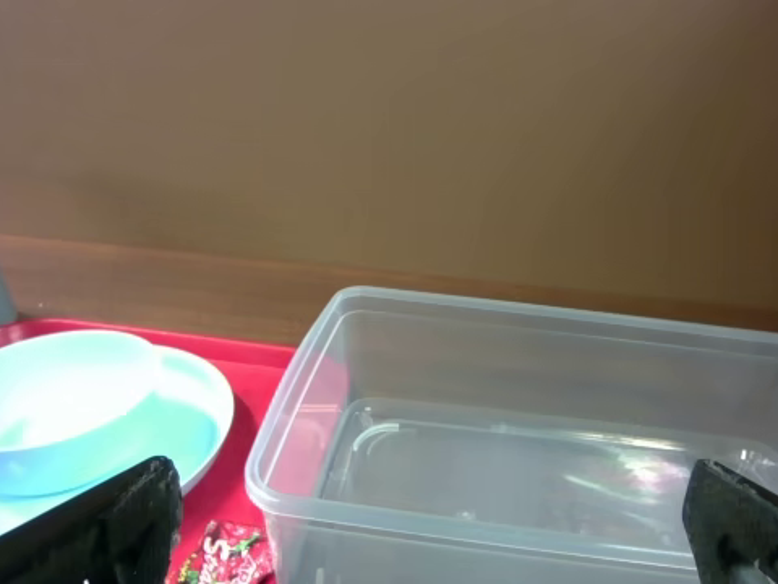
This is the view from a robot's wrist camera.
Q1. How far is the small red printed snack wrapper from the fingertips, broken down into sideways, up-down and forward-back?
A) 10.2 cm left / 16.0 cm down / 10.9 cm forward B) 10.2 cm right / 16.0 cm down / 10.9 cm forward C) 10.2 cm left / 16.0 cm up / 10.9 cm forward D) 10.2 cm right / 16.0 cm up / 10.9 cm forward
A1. A

